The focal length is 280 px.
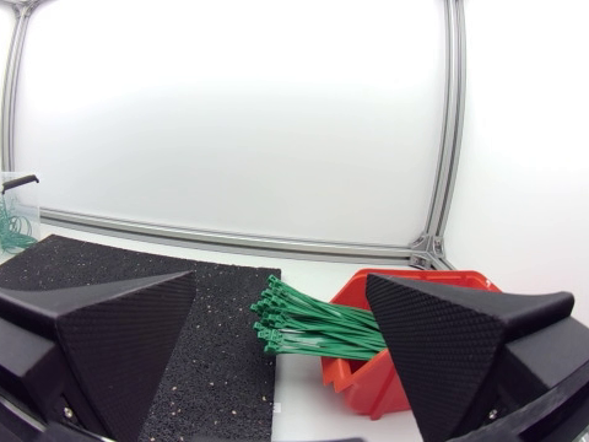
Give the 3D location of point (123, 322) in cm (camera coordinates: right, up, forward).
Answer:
(-4.6, -2.8, 6.2)

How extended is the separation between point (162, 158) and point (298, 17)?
0.464 meters

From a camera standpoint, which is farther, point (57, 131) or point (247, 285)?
point (57, 131)

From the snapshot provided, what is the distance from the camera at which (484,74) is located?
0.434 m

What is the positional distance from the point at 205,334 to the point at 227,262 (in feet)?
0.833

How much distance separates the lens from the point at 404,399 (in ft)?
0.790

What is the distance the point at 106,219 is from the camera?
2.059 feet

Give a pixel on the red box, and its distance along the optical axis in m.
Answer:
[376, 373], 0.221 m

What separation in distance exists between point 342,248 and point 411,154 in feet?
0.917

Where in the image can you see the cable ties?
(308, 324)

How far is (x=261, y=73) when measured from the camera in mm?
552

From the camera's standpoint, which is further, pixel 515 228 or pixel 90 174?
pixel 90 174

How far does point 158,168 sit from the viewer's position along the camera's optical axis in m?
0.613

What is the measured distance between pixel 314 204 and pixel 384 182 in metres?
0.175

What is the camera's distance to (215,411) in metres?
0.230

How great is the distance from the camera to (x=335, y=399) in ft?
0.909

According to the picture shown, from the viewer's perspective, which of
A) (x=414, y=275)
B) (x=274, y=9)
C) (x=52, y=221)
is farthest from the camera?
(x=52, y=221)

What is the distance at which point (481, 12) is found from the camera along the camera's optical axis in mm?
380

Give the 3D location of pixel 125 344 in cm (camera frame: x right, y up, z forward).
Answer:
(-4.6, -3.5, 6.2)
